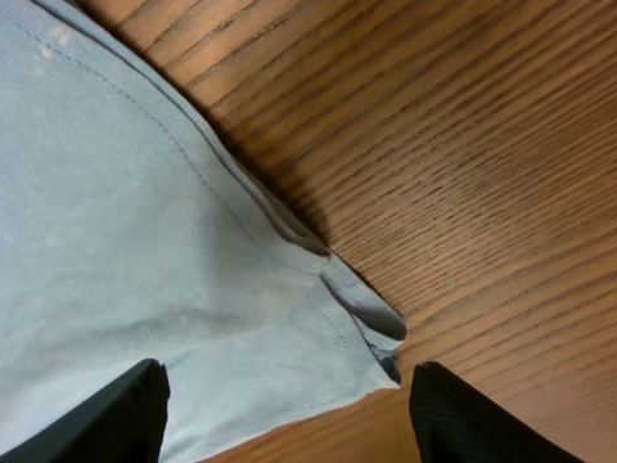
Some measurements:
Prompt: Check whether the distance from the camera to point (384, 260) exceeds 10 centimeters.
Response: Yes.

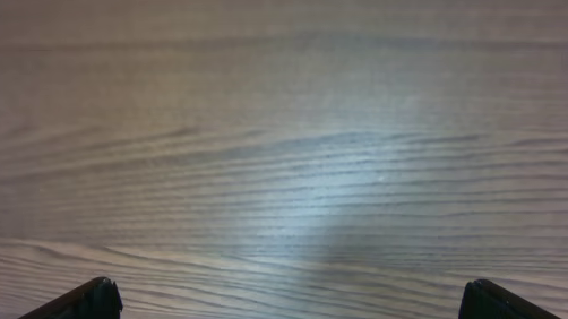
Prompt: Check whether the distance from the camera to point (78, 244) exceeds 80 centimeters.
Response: No.

